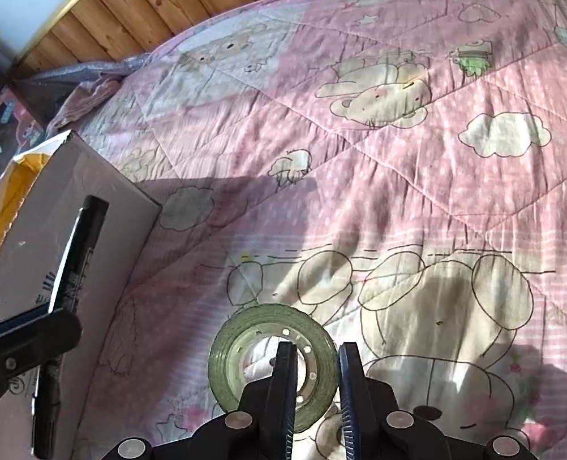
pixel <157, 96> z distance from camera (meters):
0.481
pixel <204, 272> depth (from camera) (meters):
0.253
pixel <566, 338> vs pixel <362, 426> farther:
pixel <566, 338>
